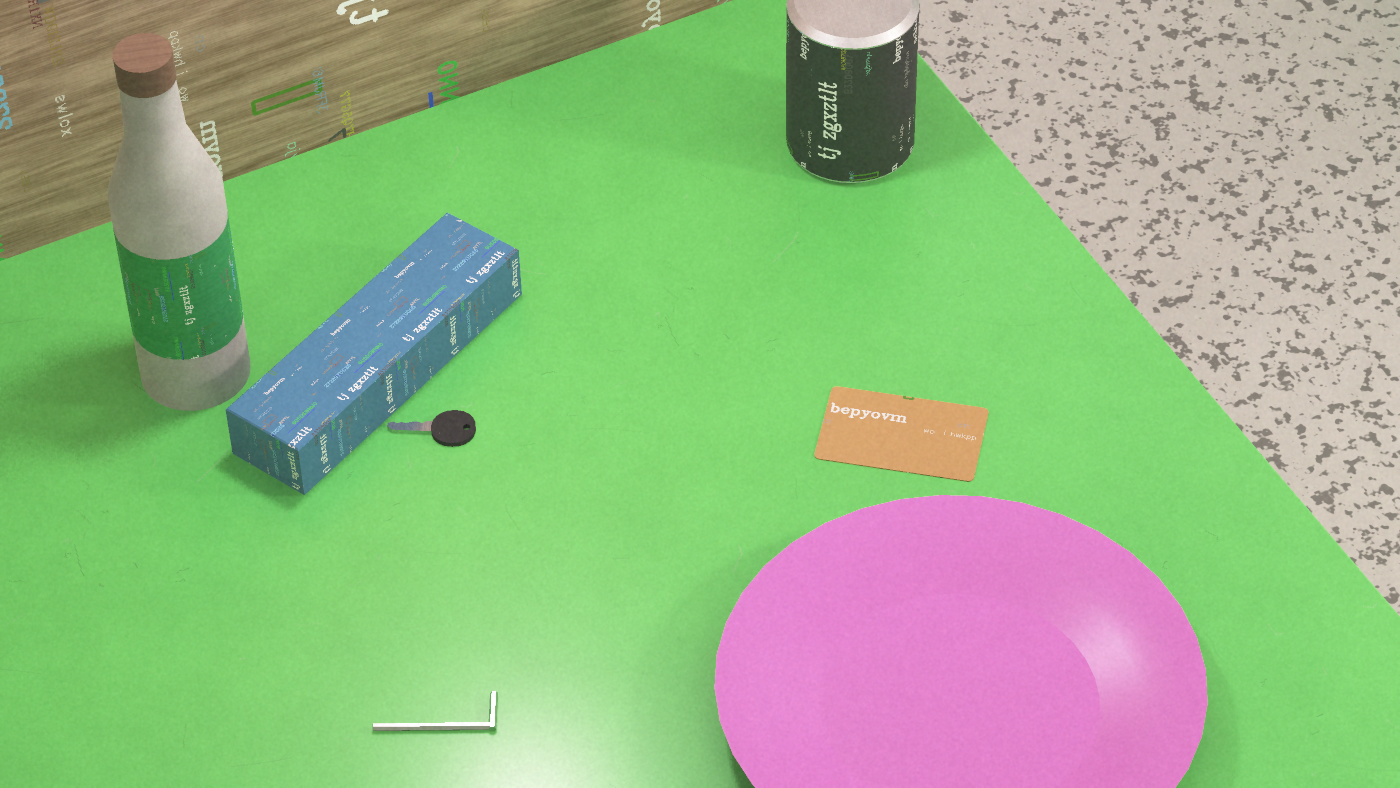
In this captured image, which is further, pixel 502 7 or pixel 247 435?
pixel 502 7

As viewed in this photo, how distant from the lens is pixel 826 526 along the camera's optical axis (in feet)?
6.225

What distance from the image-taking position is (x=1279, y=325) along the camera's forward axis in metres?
3.095

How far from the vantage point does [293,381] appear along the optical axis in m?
1.955

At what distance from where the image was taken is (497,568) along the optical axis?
1.911 meters

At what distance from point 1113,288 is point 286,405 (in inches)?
18.25

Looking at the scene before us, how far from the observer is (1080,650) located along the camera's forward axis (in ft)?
6.108

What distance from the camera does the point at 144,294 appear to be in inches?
76.02

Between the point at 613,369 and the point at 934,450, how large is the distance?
183 mm

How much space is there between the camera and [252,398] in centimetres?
194.7

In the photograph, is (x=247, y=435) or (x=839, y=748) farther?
(x=247, y=435)

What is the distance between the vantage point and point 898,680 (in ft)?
6.071

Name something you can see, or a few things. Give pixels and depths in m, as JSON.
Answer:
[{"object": "hex key", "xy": [446, 726], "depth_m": 1.836}, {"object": "plate", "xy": [959, 656], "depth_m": 1.860}]

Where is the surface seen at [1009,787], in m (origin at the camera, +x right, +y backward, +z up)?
(0.152, -1.803, -0.193)

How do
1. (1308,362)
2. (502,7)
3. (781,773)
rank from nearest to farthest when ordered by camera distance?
(781,773), (502,7), (1308,362)

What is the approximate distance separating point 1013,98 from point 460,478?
143.4 cm

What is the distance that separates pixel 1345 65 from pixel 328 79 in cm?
145.7

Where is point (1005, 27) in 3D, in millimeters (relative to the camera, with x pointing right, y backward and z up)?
(279, -3360, 335)
